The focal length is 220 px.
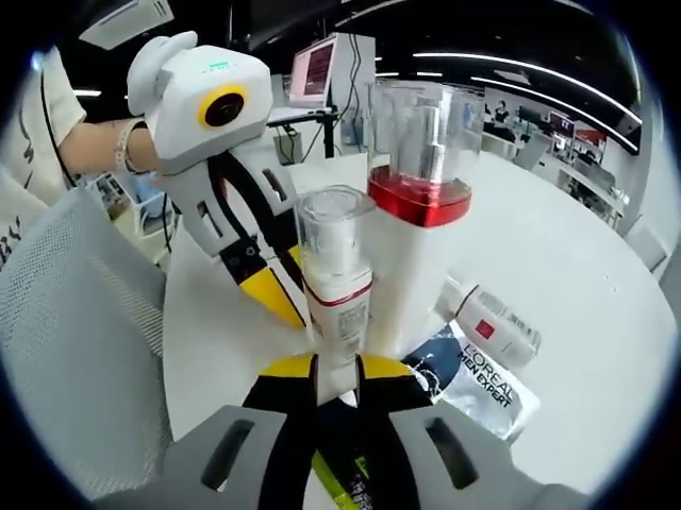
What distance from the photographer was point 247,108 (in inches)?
3.83

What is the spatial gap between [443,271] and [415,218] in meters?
0.040

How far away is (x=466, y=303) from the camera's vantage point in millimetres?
160

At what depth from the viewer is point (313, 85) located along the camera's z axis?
0.544 meters

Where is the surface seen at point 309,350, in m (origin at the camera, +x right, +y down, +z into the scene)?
(-0.021, 0.073, 0.162)

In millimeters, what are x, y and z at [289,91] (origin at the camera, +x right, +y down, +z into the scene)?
(-182, -636, 693)

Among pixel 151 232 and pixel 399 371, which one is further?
pixel 151 232

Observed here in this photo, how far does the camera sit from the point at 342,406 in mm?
124

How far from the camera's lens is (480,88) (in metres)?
3.450

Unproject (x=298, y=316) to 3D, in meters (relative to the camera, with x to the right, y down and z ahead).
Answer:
(-0.025, 0.039, 0.139)

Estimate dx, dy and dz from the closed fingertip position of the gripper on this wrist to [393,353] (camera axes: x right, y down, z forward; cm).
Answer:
(2.7, 1.1, 1.2)

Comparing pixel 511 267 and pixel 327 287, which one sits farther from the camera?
pixel 511 267

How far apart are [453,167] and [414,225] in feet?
0.091

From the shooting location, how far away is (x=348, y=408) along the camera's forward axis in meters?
0.122

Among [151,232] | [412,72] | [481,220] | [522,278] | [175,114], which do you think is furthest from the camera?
[412,72]

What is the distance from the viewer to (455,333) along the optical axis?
161 mm

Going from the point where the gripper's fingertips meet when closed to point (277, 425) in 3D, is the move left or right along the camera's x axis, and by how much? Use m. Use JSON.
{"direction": "left", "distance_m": 0.028}

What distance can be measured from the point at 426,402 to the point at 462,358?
10.9 cm

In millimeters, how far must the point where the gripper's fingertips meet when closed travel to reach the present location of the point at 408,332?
33

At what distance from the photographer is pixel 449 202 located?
71 millimetres

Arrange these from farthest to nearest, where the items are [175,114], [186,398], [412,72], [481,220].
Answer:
[412,72], [481,220], [186,398], [175,114]

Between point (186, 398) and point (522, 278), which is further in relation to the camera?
point (522, 278)

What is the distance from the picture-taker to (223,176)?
0.457ft

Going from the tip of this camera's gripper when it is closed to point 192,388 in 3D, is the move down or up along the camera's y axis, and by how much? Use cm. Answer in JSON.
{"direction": "down", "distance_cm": 4.9}

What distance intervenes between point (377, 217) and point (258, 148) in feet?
0.354

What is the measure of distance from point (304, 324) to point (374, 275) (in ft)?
0.227

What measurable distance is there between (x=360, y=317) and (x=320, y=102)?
24.53 inches
